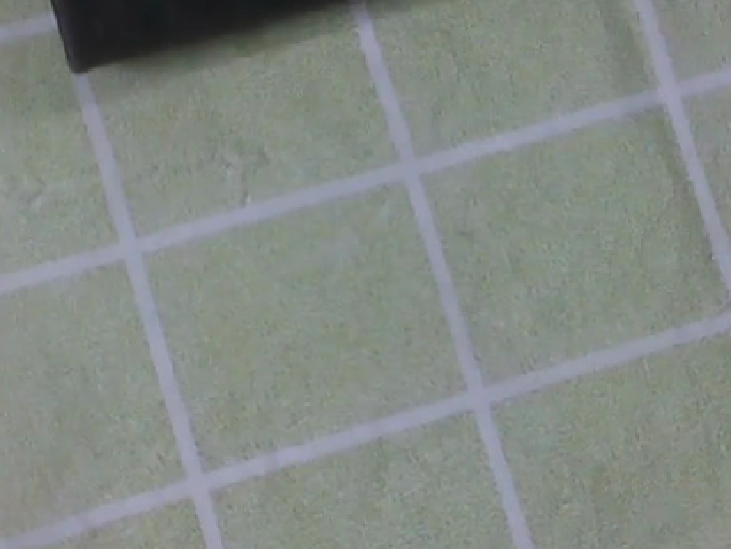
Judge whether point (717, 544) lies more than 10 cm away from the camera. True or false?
True.
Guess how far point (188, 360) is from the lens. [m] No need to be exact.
Depth: 0.26 m.
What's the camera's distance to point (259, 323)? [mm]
Point (259, 323) sits about 263 mm away.
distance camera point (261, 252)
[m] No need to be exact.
About 0.26 m from the camera.
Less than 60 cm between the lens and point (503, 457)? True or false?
True.
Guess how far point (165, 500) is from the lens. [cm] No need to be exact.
The camera is 26 cm from point (165, 500).
